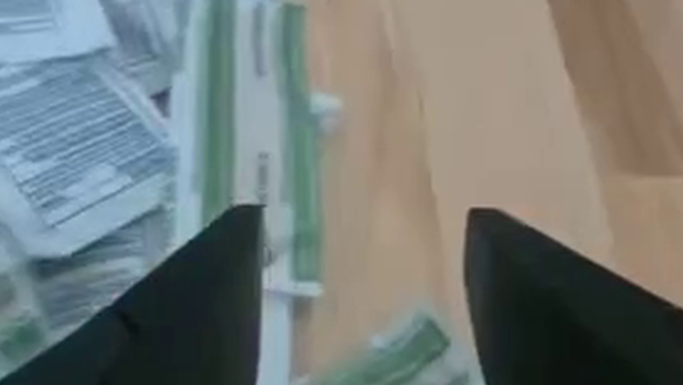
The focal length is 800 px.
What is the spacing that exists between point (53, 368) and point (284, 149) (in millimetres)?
126

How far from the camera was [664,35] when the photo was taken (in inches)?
9.38

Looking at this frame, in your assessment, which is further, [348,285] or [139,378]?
[348,285]

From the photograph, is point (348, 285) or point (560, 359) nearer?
point (560, 359)

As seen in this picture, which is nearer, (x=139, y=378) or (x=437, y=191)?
(x=139, y=378)

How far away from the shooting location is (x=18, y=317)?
0.491ft

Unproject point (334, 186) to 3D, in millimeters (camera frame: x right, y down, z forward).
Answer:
(-2, -2, 190)

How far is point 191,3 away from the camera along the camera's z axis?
0.659 feet

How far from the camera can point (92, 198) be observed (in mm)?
159

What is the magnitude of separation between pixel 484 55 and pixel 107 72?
0.10m

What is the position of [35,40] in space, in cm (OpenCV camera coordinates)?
(-6.9, -3.4, 17.5)

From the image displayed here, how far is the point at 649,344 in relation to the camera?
0.234 feet

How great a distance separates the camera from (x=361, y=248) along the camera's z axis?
183mm

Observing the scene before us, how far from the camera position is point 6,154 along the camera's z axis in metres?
0.15

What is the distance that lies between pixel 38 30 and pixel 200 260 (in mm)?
113

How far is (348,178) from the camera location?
192 mm

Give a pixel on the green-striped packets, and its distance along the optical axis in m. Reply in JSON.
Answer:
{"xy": [250, 136], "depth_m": 0.185}

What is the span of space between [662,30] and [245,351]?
0.19 meters
